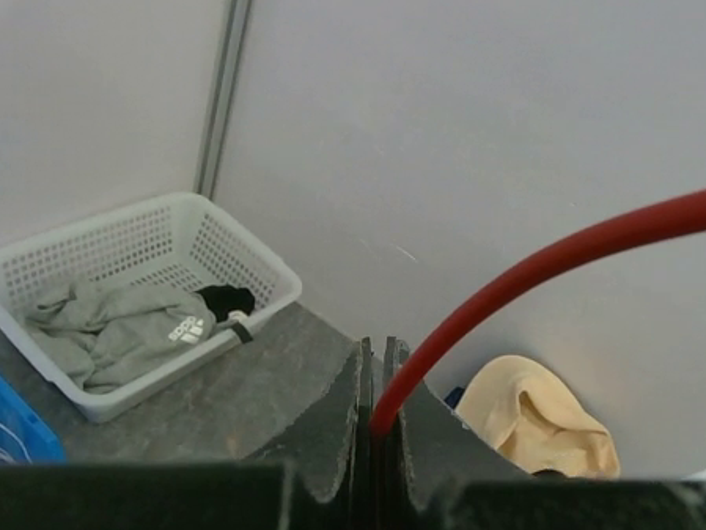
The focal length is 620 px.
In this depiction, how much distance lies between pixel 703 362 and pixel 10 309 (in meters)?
0.86

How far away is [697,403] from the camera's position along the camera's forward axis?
76.0 centimetres

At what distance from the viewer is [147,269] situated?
3.119 feet

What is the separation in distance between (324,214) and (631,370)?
494 millimetres

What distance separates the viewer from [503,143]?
2.495 feet

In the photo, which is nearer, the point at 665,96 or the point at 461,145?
the point at 665,96

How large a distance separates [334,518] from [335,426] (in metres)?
0.04

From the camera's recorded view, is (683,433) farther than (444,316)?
No

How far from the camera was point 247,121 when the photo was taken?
964 mm

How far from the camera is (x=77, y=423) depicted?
0.74 m

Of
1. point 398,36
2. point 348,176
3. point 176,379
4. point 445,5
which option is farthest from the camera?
point 348,176

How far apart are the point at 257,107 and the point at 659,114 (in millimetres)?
565

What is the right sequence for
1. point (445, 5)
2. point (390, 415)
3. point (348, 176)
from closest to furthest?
point (390, 415)
point (445, 5)
point (348, 176)

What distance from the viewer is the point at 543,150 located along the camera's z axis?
736 millimetres

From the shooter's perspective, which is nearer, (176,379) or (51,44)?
(51,44)

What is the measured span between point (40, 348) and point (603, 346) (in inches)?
26.89

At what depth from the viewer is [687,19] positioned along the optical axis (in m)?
0.60

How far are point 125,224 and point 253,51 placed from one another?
1.017ft

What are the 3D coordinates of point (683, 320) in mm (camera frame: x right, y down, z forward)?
(404, 67, 727)

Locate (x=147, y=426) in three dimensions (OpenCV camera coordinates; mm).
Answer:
(-252, 199, 764)

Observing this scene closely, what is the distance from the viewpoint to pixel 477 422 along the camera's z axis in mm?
773

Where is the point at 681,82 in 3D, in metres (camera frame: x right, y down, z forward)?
(0.346, -0.193, 0.628)

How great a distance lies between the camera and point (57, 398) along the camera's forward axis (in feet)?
2.49
